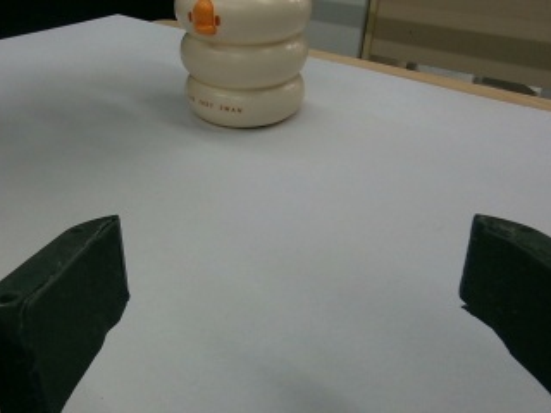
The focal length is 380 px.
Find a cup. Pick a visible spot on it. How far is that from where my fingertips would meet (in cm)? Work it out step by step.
Where the fingertips would meet: at (290, 227), depth ≈ 11.2 cm
Cup: at (243, 59), depth ≈ 26.9 cm
Forward = object depth - fingertip depth = 26.9 - 11.2 = 15.7 cm
Right of the fingertips ≈ -2.1 cm
Down from the fingertips ≈ -11.2 cm
Distance = √(forward² + right² + down²) = √(15.7² + (-2.1)² + (-11.2)²) = 19.4 cm
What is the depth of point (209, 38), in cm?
26.0
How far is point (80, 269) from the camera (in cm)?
7.2
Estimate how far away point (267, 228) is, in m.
0.214
